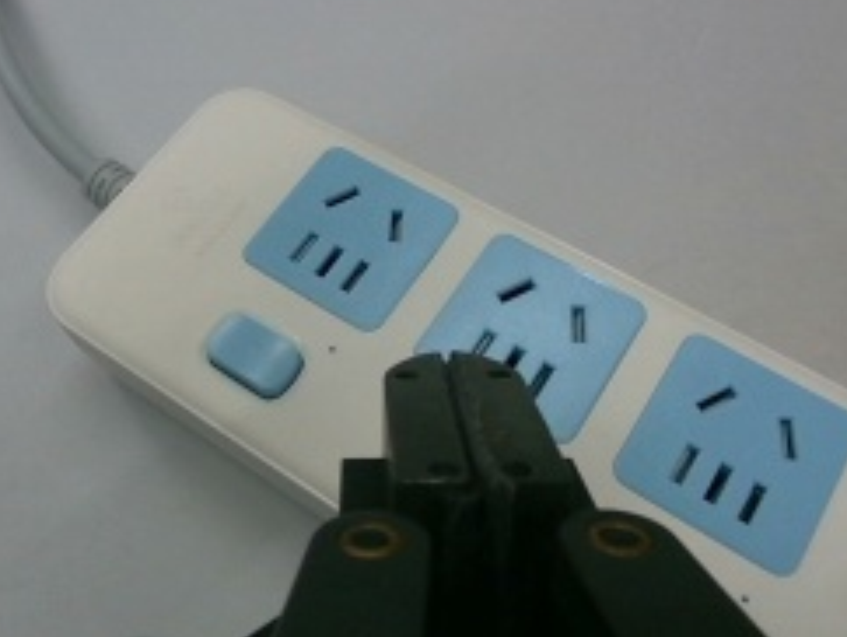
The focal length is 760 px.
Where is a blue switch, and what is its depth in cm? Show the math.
Position in the image: (257, 362)
Edge pixels: (217, 330), (293, 380)
Size in the image = √((293 - 217)² + (380 - 330)²) = 91 px
Real size ≈ 1.8 cm
Depth = focal length · real size / size in the image = 760 · 1.8 / 91 = 15.0 cm
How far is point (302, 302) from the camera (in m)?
0.152
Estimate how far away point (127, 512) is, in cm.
16.7
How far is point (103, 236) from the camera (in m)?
0.161
